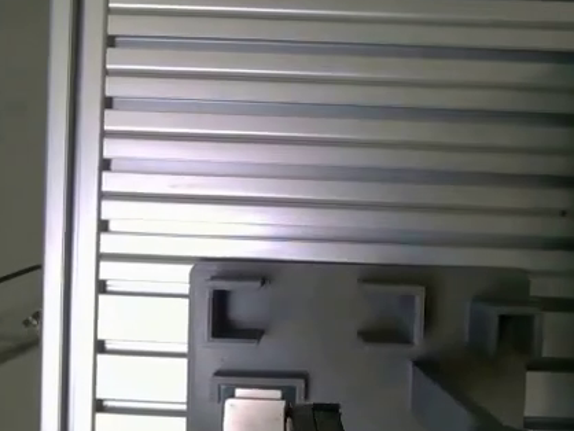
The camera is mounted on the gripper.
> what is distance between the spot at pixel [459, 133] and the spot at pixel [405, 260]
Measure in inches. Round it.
3 inches.
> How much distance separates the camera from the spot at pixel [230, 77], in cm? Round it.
36 centimeters.
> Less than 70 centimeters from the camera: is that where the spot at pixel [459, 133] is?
Yes.
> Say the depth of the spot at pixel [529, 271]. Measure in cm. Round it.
35 centimeters.
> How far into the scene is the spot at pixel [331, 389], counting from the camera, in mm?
342 millimeters.
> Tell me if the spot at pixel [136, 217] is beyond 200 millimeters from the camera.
Yes.
